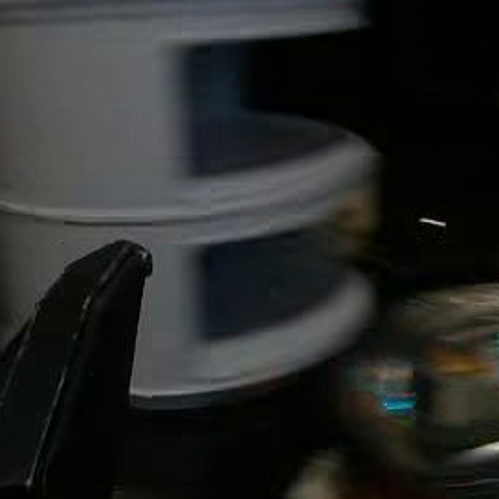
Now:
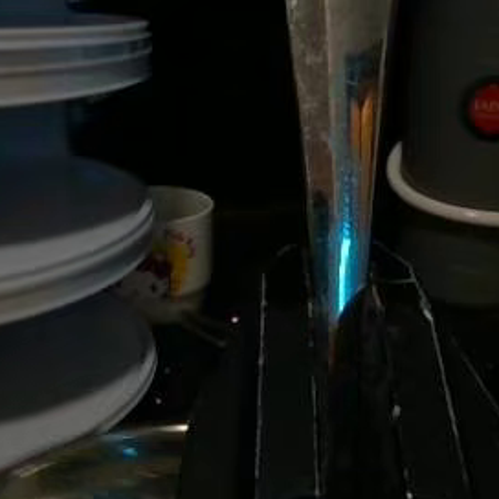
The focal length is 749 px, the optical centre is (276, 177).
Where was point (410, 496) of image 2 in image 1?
on the gripper
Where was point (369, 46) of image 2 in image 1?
moved
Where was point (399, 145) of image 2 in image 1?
out of view
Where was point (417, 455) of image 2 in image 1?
on the gripper
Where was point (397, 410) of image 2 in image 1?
on the gripper
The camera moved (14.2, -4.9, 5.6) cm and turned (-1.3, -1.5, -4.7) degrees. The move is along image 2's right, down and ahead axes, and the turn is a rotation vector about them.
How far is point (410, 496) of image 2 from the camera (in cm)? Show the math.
In image 1: it moves with the camera, so can't triangulate
Estimated depth ~ 6.5 cm
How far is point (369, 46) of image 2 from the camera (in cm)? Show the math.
In image 1: it moved, so can't triangulate
Estimated depth ~ 9.3 cm
